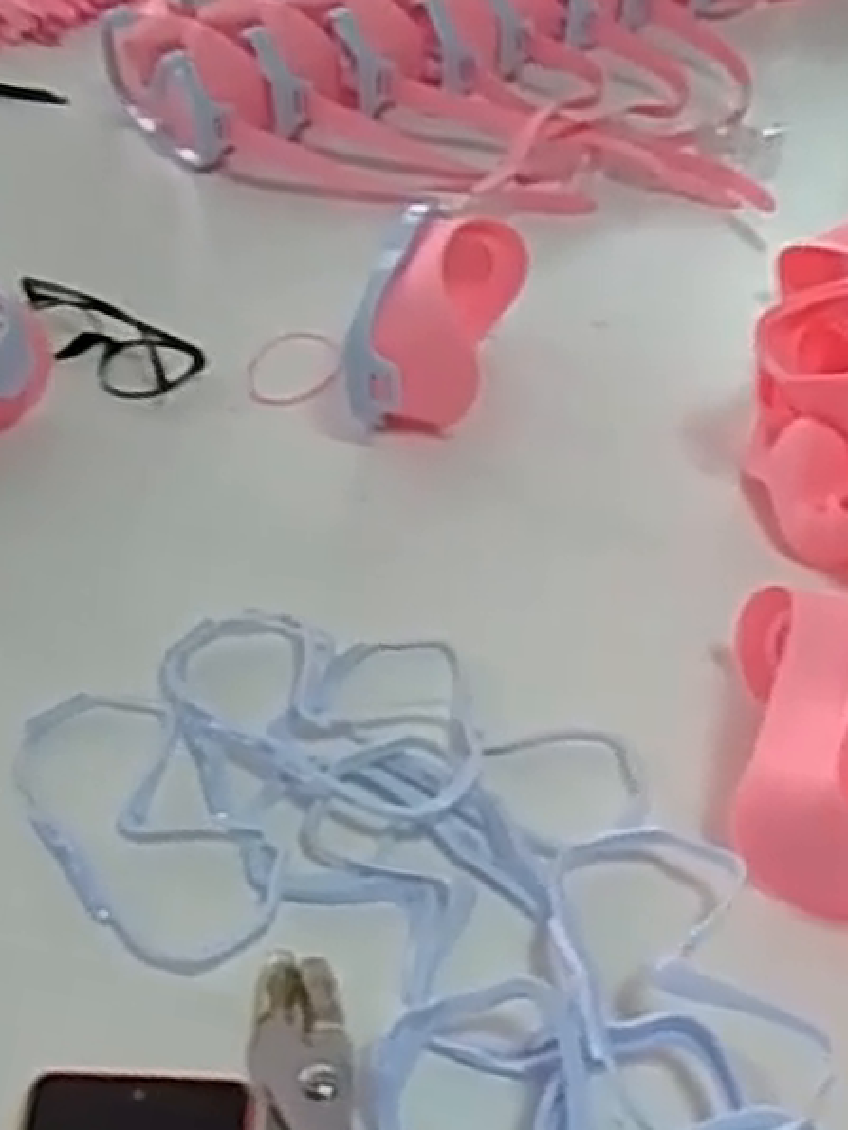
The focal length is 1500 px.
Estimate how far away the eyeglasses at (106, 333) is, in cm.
83.3
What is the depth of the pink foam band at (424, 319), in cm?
78.3
